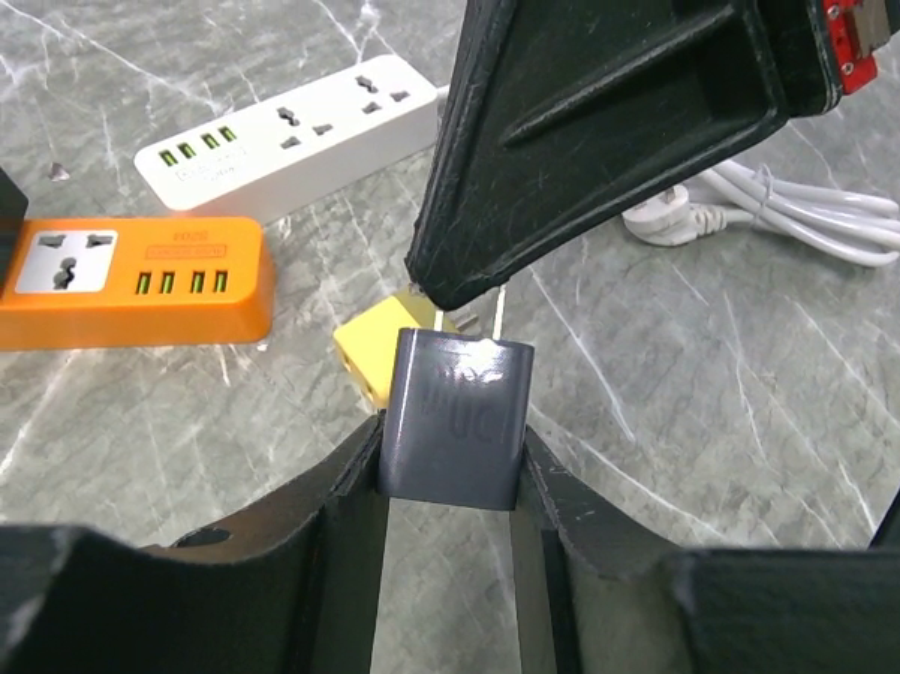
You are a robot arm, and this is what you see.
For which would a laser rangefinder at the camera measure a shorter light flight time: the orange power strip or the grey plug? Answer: the grey plug
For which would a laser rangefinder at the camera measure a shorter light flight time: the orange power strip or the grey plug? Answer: the grey plug
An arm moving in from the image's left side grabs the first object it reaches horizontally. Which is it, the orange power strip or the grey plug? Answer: the orange power strip
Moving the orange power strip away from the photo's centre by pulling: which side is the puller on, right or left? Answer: left
